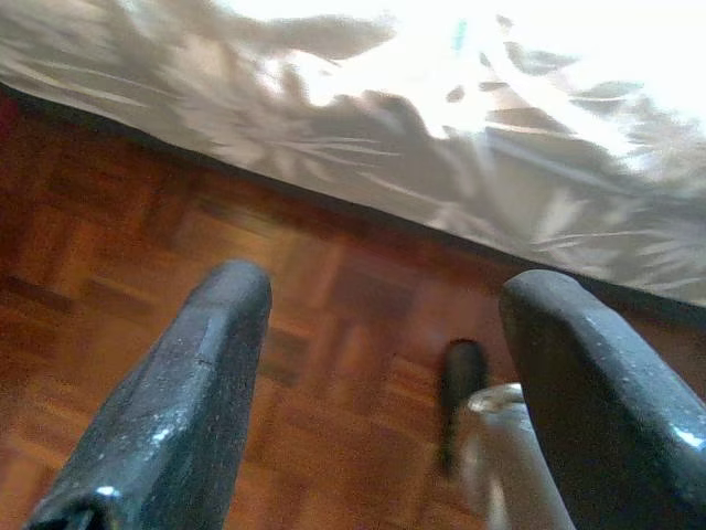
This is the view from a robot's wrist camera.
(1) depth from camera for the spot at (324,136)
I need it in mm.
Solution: 355 millimeters
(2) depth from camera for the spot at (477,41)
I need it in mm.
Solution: 274 millimeters
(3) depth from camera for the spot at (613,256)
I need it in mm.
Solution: 400 millimeters
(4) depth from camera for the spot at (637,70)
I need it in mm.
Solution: 265 millimeters
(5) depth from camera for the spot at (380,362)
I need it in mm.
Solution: 672 millimeters
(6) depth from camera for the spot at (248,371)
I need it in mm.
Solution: 82 millimeters
